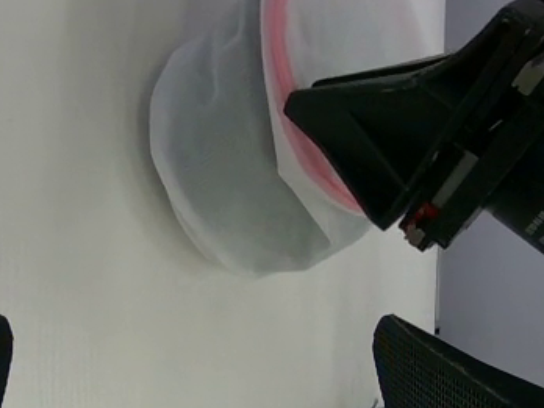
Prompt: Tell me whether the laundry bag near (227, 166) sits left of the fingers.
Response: No

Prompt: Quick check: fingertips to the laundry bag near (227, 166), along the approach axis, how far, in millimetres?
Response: 171 millimetres

